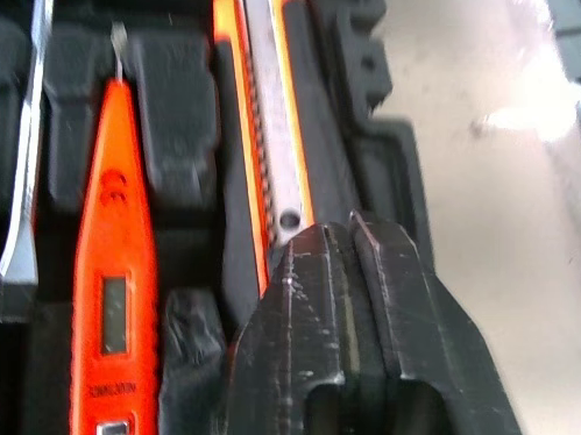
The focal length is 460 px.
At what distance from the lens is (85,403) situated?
3.74 inches

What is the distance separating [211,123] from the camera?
12.0 cm

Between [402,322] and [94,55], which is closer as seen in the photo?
[402,322]

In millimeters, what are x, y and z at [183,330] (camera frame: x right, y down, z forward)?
(-24, 26, 106)

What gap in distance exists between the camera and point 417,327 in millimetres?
61

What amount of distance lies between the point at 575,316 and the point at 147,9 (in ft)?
0.546

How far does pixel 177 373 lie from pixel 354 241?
0.049 metres

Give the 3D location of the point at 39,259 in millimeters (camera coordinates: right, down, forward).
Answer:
(-58, 10, 107)

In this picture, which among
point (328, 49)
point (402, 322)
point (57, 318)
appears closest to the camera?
point (402, 322)

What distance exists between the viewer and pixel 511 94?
16.6 cm

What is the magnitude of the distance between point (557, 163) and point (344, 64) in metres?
0.092

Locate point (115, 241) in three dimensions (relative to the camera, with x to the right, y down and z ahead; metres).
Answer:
(-0.040, 0.005, 0.106)

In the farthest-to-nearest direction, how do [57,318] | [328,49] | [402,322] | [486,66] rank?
1. [486,66]
2. [328,49]
3. [57,318]
4. [402,322]

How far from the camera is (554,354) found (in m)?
0.138

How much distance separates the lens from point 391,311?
0.204 feet

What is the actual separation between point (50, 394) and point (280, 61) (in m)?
0.099

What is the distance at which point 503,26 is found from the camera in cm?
17.6

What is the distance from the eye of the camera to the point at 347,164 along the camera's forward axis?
0.403 feet

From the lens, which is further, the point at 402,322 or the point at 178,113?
the point at 178,113

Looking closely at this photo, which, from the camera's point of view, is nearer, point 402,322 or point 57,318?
point 402,322

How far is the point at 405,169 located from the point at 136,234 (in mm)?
72

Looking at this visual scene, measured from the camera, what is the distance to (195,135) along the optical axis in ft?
0.387

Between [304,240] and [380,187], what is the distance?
0.045m
